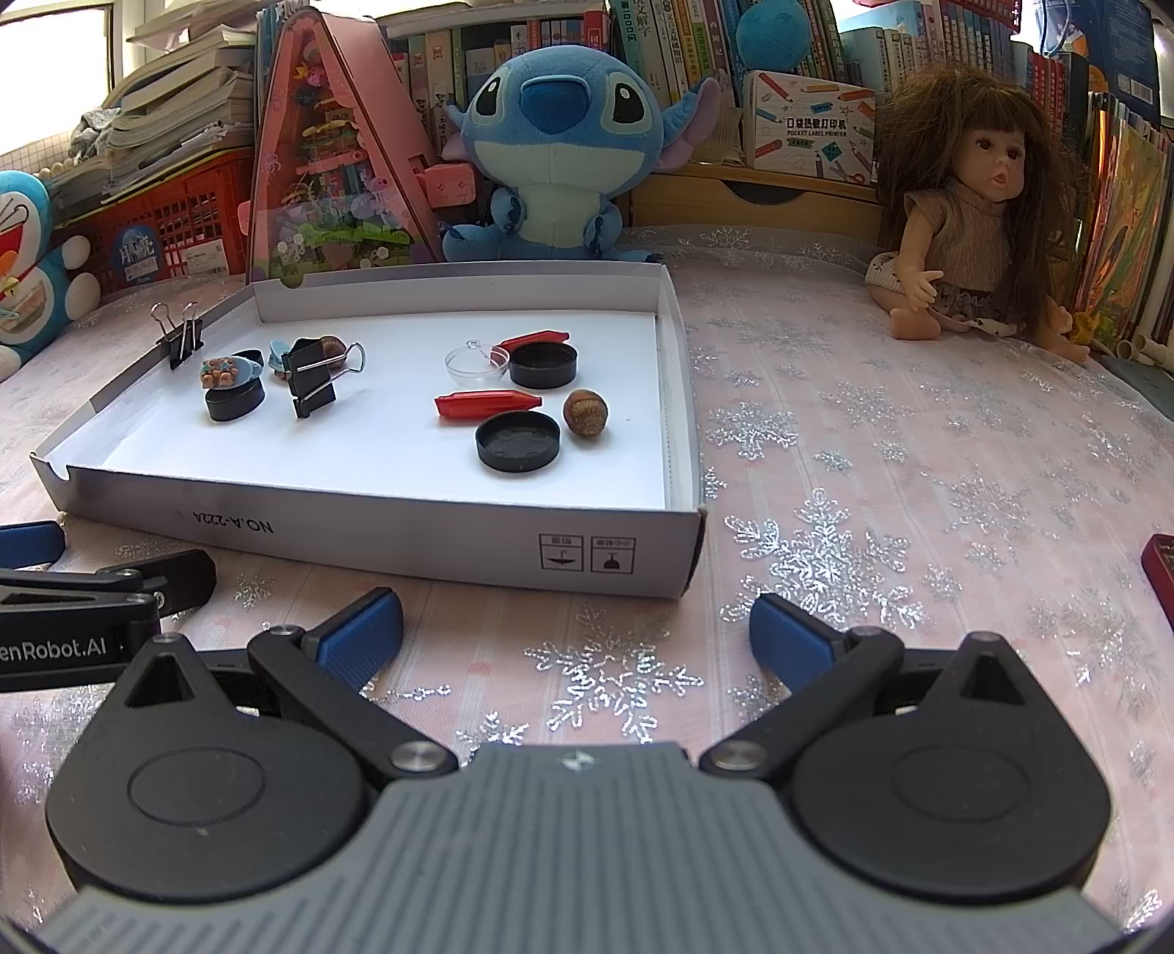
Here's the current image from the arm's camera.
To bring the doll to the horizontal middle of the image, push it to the left.
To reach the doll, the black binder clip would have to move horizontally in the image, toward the right.
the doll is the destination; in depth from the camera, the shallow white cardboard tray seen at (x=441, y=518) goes farther
